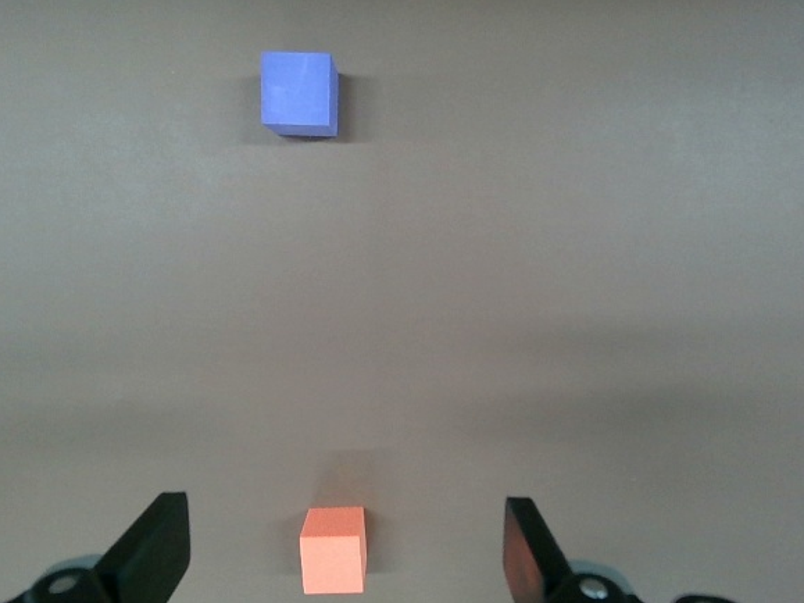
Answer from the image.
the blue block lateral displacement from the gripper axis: left by 6.2 cm
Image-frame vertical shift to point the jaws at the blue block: up
